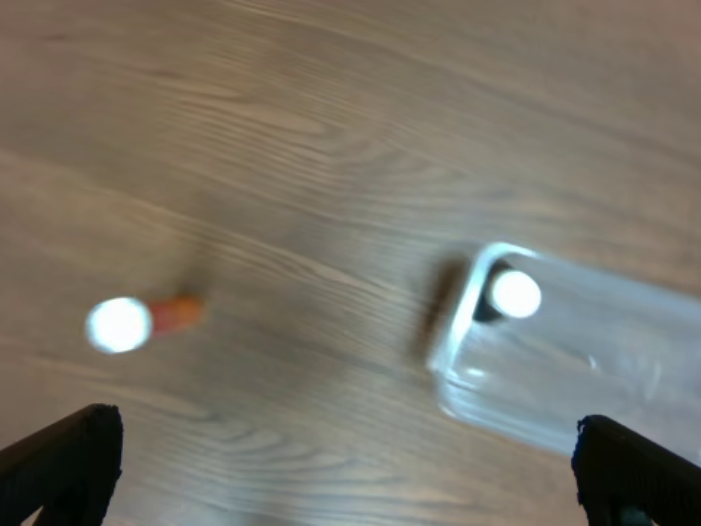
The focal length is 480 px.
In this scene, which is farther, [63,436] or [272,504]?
[272,504]

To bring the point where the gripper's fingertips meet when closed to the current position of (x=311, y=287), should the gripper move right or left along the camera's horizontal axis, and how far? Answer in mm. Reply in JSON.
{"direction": "left", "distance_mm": 34}

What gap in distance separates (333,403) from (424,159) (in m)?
0.240

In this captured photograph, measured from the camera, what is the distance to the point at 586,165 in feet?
1.468

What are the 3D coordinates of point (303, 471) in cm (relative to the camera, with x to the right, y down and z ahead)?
(-4.3, 19.0, 43.1)

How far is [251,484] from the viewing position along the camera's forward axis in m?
0.429

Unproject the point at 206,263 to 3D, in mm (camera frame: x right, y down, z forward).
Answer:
(-132, 1, 436)

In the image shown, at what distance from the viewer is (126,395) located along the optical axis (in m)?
0.430

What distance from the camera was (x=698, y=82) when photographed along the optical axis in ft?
1.485

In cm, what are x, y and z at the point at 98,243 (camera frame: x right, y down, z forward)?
(-23.3, -1.8, 43.4)

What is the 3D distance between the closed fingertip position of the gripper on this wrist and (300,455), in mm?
368

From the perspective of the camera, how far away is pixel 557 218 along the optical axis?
0.445 metres

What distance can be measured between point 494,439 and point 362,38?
0.393m

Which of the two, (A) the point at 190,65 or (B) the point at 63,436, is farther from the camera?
(A) the point at 190,65

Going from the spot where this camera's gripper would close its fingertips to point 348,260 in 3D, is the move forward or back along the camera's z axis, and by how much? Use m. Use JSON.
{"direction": "forward", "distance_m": 0.344}

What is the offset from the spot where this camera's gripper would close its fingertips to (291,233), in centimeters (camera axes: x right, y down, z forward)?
(-5.3, -6.2, 34.3)

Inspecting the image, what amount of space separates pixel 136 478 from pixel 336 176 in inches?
13.06

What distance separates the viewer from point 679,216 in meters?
0.448

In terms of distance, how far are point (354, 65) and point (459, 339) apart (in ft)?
0.900

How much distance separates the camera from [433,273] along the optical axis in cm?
44.0

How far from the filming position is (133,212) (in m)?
0.436

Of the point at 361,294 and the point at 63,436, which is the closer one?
the point at 63,436

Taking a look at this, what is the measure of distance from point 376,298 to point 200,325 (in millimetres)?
162

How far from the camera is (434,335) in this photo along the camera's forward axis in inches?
17.25

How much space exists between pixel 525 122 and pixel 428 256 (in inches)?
6.18
